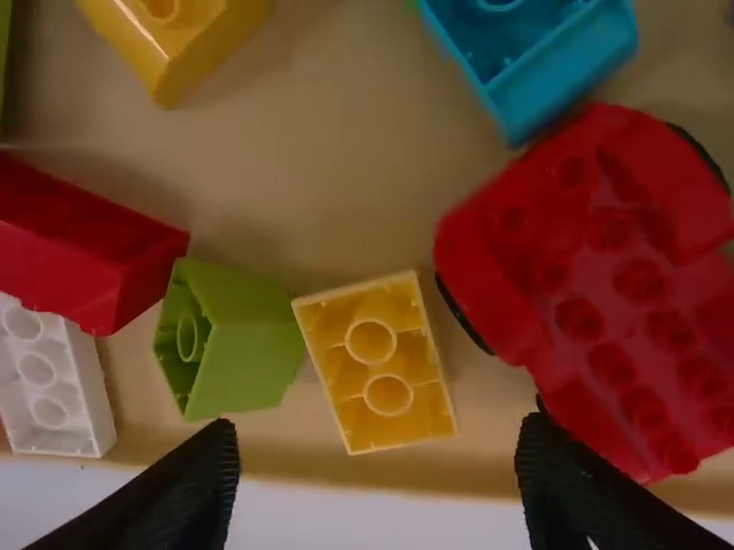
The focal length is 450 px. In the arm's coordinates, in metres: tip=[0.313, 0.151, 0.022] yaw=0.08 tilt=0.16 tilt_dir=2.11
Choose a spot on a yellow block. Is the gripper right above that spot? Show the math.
Yellow block: at (365, 331)
Spot straight below the gripper: (385, 376)
Error right in the picture ≈ -0.006 m
Error up in the picture ≈ 0.012 m
Picture right, in the arm's axes = (cos(yaw), sin(yaw)) = (cos(0.08), sin(0.08)) = (0.997, 0.080)
Picture up, in the arm's axes = (-sin(yaw), cos(yaw)) = (-0.080, 0.997)
Move = error right · picture right + error up · picture up = -0.006 · (0.997, 0.080) + 0.012 · (-0.080, 0.997) = (-0.007, 0.011) m
Goal = tip + move = (0.313, 0.151) + (-0.007, 0.011) = (0.306, 0.162) m
Length of the move = √((-0.007)² + 0.011²) = 0.013 m
Lined up (within 0.02 m)? 0.013 < 0.02, so yes
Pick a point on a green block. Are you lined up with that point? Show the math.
Green block: at (227, 346)
Spot straight below the gripper: (385, 376)
Error right in the picture ≈ -0.039 m
Error up in the picture ≈ 0.011 m
Picture right, in the arm's axes = (cos(yaw), sin(yaw)) = (cos(0.08), sin(0.08)) = (0.997, 0.080)
Picture up, in the arm's axes = (-sin(yaw), cos(yaw)) = (-0.080, 0.997)
Move = error right · picture right + error up · picture up = -0.039 · (0.997, 0.080) + 0.011 · (-0.080, 0.997) = (-0.040, 0.008) m
Goal = tip + move = (0.313, 0.151) + (-0.040, 0.008) = (0.273, 0.159) m
Length of the move = √((-0.040)² + 0.008²) = 0.041 m
Lined up (within 0.02 m)? 0.041 ≥ 0.02, so no
